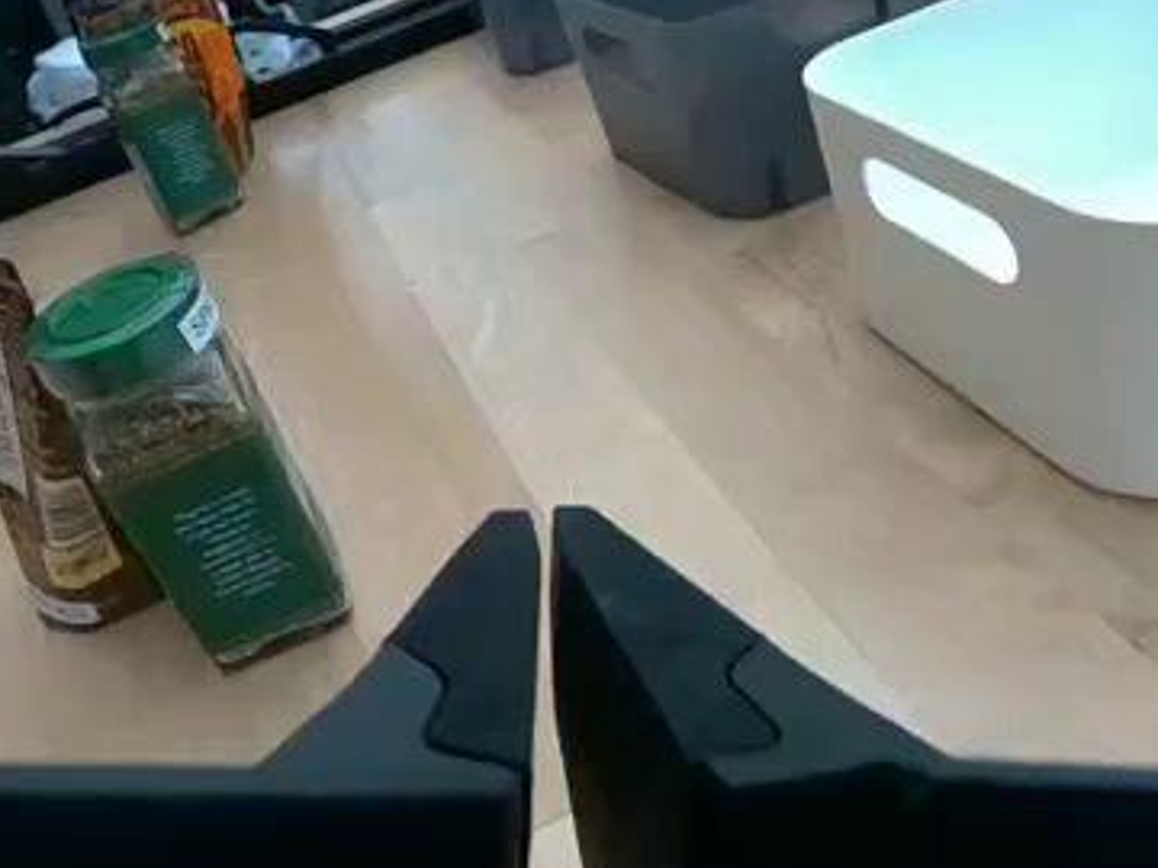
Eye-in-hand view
How long is the green-lidded jar at <133, 358>, as best you can tell in mm? Number only.
110

For my lab report, what is the width of the green-lidded jar at <133, 358> in mm? Number only.
44

Work out which of the green-lidded jar at <133, 358> and the white bin is closer to the camera.
green-lidded jar

what is distance between the white bin at <1143, 136> and the brown packet at <85, 570>
I need it in mm. Number only.
366

